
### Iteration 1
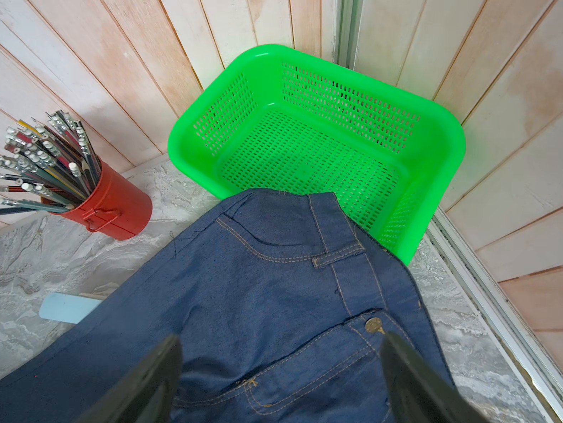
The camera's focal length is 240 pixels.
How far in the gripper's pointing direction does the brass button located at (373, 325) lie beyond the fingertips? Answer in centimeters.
12.2 cm ahead.

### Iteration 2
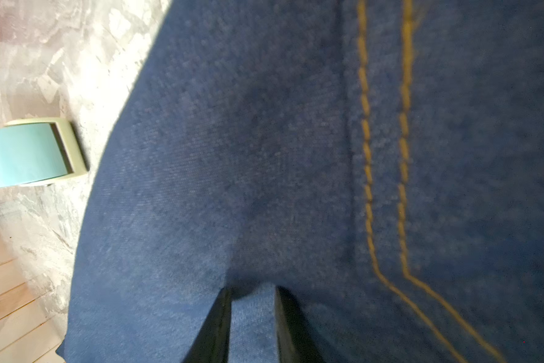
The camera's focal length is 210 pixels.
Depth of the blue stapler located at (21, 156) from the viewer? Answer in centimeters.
I'd say 12.9 cm.
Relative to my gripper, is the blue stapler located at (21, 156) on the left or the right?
The blue stapler located at (21, 156)? left.

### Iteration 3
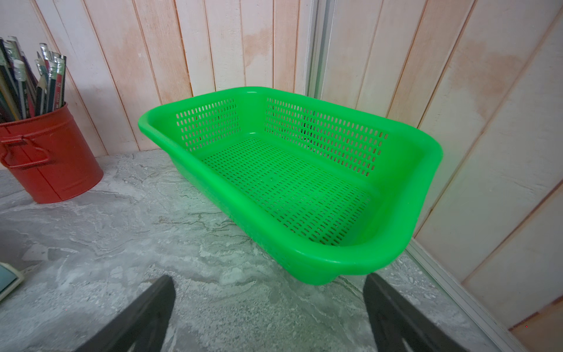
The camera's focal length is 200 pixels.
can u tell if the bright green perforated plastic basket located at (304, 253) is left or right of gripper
Pretty sure it's right.
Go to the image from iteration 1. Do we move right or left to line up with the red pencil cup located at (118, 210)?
For the red pencil cup located at (118, 210), it's left.
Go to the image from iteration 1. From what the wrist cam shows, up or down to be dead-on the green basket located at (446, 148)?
Up, in its own frame.
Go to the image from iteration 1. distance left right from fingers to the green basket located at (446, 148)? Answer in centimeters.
Maybe 20.7 cm right.
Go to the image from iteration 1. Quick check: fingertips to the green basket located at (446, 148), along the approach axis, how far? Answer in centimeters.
24.6 cm more.
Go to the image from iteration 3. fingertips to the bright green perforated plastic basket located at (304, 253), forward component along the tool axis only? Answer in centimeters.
I'd say 2.8 cm.
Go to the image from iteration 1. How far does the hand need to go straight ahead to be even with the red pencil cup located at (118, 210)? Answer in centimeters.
26.9 cm ahead.
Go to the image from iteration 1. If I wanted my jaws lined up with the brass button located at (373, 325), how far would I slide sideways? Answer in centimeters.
About 9.8 cm right.
